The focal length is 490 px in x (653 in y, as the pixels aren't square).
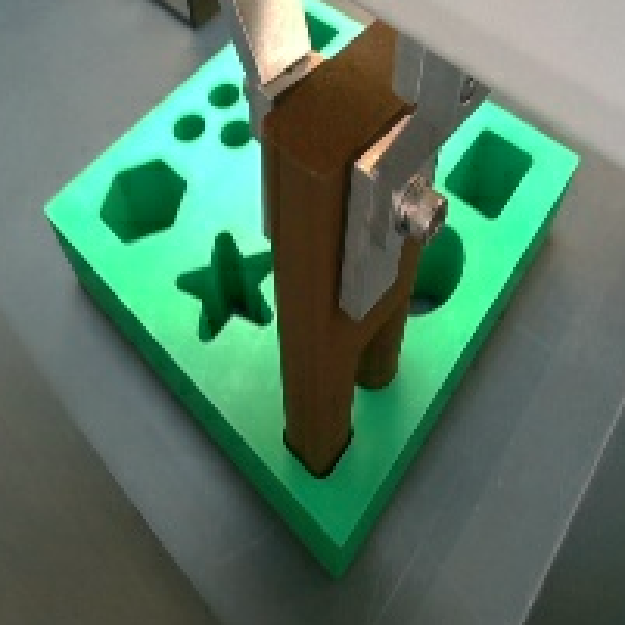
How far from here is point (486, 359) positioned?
29.7 centimetres

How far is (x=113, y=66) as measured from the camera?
0.433 m

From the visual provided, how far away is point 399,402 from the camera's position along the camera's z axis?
23.0 cm

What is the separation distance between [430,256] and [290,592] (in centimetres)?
16.3

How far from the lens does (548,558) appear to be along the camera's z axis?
0.246 m

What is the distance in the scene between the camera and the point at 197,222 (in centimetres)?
28.2

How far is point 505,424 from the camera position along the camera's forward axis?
27.8cm

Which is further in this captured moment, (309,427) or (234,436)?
(234,436)

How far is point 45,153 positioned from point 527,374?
0.374 meters

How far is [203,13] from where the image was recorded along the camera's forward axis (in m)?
0.454

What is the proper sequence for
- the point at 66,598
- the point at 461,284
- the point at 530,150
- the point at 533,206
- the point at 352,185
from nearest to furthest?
the point at 352,185 < the point at 66,598 < the point at 461,284 < the point at 533,206 < the point at 530,150

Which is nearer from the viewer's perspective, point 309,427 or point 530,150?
point 309,427

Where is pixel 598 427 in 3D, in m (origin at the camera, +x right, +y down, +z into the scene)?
(0.162, 0.049, 0.277)

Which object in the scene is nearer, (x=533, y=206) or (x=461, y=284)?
(x=461, y=284)

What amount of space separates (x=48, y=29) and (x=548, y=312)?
18.62 inches

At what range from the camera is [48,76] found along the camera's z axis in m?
0.429

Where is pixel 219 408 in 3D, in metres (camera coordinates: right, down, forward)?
(-0.044, 0.034, 0.229)

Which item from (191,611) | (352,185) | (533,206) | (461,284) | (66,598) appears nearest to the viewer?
(352,185)

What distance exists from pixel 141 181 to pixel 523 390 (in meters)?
0.255

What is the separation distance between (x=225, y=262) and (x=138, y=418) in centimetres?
8.6

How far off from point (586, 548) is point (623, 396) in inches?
3.50

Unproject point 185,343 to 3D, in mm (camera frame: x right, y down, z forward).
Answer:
(-65, 12, 245)

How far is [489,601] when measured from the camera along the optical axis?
0.776 feet
